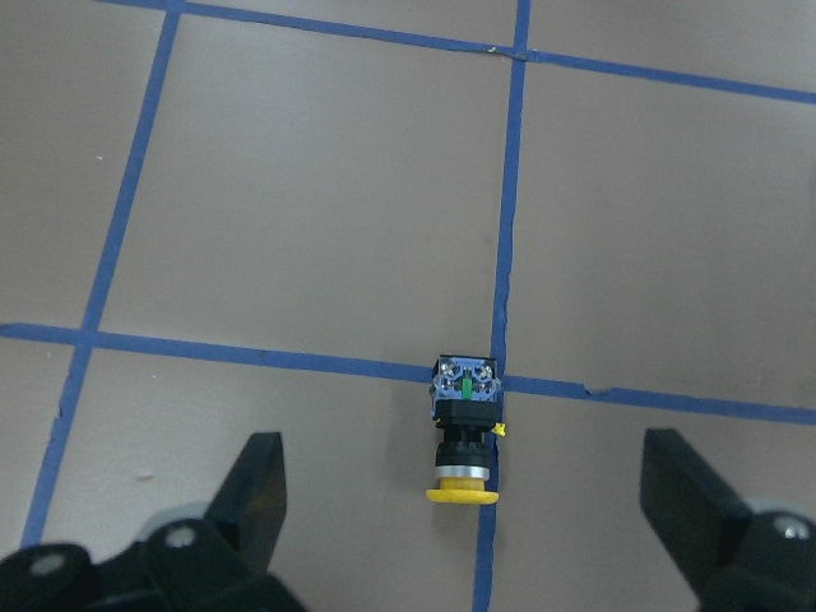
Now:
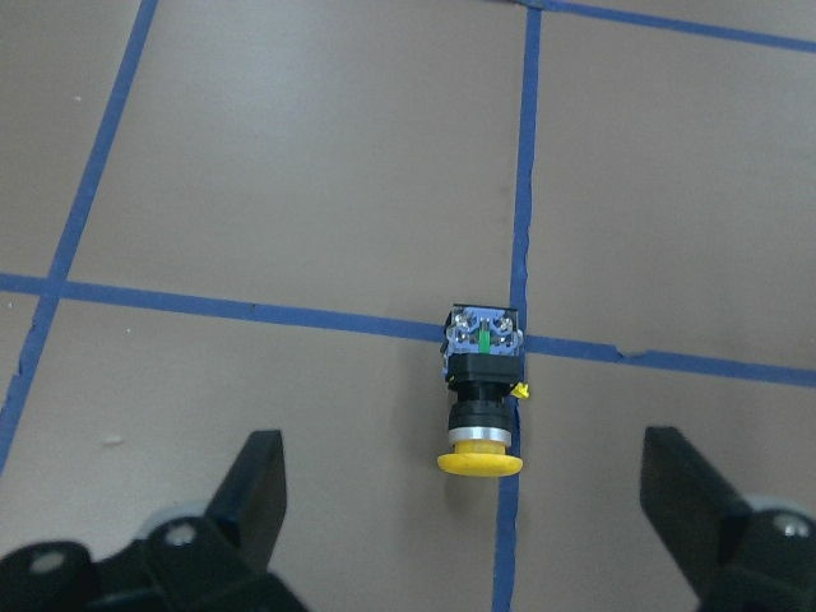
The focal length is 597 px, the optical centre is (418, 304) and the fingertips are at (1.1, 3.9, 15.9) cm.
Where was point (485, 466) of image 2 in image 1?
[466, 499]
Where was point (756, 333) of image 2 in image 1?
[709, 371]
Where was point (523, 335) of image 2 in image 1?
[501, 381]
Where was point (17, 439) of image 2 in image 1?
[61, 475]
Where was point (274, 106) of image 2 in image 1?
[277, 162]
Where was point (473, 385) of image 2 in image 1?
[457, 428]
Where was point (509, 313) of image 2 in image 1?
[488, 362]
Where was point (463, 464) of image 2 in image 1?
[447, 498]
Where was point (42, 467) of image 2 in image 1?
[84, 499]
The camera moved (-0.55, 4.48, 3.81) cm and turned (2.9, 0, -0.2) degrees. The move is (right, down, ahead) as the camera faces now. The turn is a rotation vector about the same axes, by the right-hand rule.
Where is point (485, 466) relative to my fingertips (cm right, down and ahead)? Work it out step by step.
In image 1: (466, 499)
Lens distortion: small
Without the rotation = (466, 499) rotated by (-2.9, 0, 0.2) degrees = (466, 533)
Parallax in y = 533 - 466 = 67 px
Pixels from centre = 533 - 304 = 229 px
Depth = (focal length × move down - pixels from centre × move ahead) / parallax = (597 × 4.48 - 229 × 3.81) / 67 = (2674.56 - 872.49) / 67 = 1802.07 / 67 = 26.9 cm
Right of the camera = (x - centre x) × depth / focal length = (485 - 418) × 26.9 / 597 = 3.0 cm
Down from the camera = (y - centre y) × depth / focal length = (466 - 304) × 26.9 / 597 = 7.3 cm
From the fingertips = (right, down, depth) - fingertips = (3.0, 7.3, 26.9) - (1.1, 3.9, 15.9) = (1.9, 3.4, 11.0) cm
Between the fingers? no
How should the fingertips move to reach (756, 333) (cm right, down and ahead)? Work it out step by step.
In image 1: (709, 371)
Lens distortion: small
Without the rotation = (709, 371) rotated by (-2.9, 0, 0.2) degrees = (711, 403)
Parallax in y = 403 - 333 = 70 px
Pixels from centre = 403 - 304 = 99 px
Depth = (focal length × move down - pixels from centre × move ahead) / parallax = (597 × 4.48 - 99 × 3.81) / 70 = (2674.56 - 377.19) / 70 = 2297.37 / 70 = 32.8 cm
Right of the camera = (x - centre x) × depth / focal length = (756 - 418) × 32.8 / 597 = 18.6 cm
Down from the camera = (y - centre y) × depth / focal length = (333 - 304) × 32.8 / 597 = 1.6 cm
From the fingertips = (right, down, depth) - fingertips = (18.6, 1.6, 32.8) - (1.1, 3.9, 15.9) = (17.5, -2.3, 16.9) cm
Between the fingers? no
